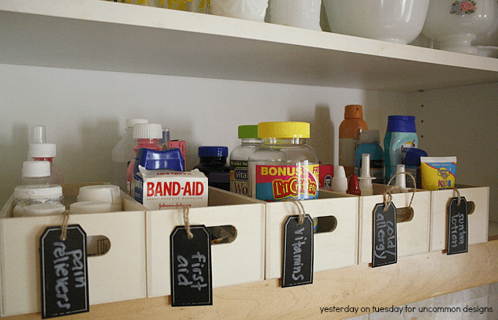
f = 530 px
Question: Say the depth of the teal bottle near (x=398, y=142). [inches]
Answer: Approx. 38.2 in

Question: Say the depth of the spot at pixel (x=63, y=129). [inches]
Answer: Approx. 36.0 in

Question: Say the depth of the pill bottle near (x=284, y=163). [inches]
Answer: Approx. 31.3 in

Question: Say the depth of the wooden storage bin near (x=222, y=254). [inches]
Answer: Approx. 27.4 in

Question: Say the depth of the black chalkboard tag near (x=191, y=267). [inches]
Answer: Approx. 26.6 in

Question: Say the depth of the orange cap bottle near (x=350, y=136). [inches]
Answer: Approx. 42.3 in

